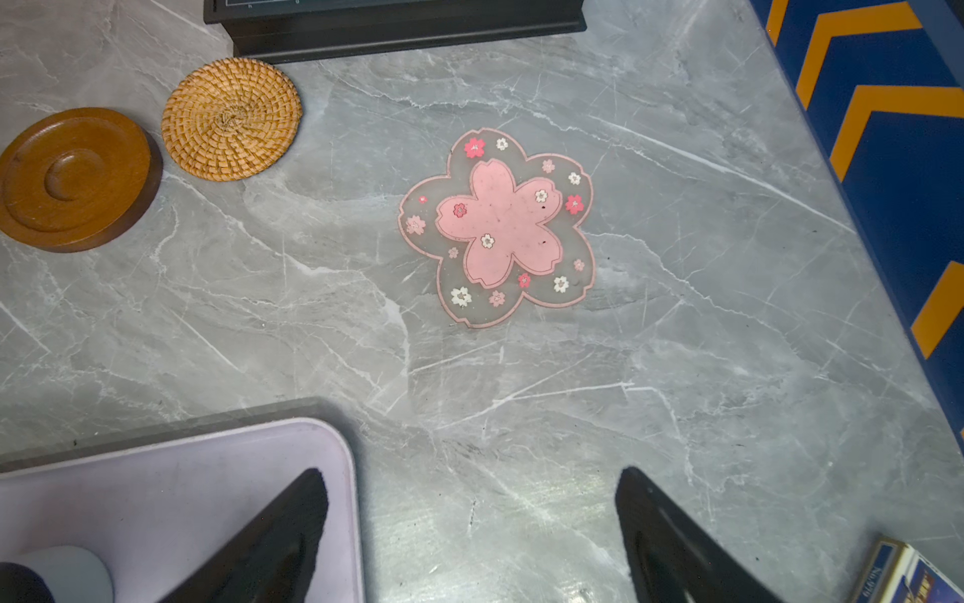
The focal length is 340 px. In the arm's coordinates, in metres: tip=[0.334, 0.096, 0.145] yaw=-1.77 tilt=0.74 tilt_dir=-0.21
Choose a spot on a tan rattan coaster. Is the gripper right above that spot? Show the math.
Tan rattan coaster: pixel (232, 111)
Going straight down, the gripper lands at: (465, 432)
Error right in the image ≈ -0.188 m
Error up in the image ≈ 0.231 m
Image right, in the arm's axes = (cos(yaw), sin(yaw)) = (cos(-1.77), sin(-1.77)) = (-0.198, -0.980)
Image up, in the arm's axes = (-sin(yaw), cos(yaw)) = (0.980, -0.198)
Move = error right × image right + error up × image up = -0.188 × (-0.198, -0.980) + 0.231 × (0.980, -0.198) = (0.264, 0.139) m
Target = tip + move = (0.334, 0.096) + (0.264, 0.139) = (0.598, 0.235) m
Distance to move = √(0.264² + 0.139²) = 0.298 m
Lined up (within 0.02 m)? 0.298 ≥ 0.02, so no
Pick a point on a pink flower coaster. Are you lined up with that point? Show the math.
Pink flower coaster: pixel (493, 218)
Going straight down, the gripper lands at: (465, 432)
Error right in the image ≈ 0.023 m
Error up in the image ≈ 0.145 m
Image right, in the arm's axes = (cos(yaw), sin(yaw)) = (cos(-1.77), sin(-1.77)) = (-0.198, -0.980)
Image up, in the arm's axes = (-sin(yaw), cos(yaw)) = (0.980, -0.198)
Move = error right × image right + error up × image up = 0.023 × (-0.198, -0.980) + 0.145 × (0.980, -0.198) = (0.138, -0.051) m
Target = tip + move = (0.334, 0.096) + (0.138, -0.051) = (0.472, 0.045) m
Distance to move = √(0.138² + (-0.051)²) = 0.147 m
Lined up (within 0.02 m)? 0.147 ≥ 0.02, so no
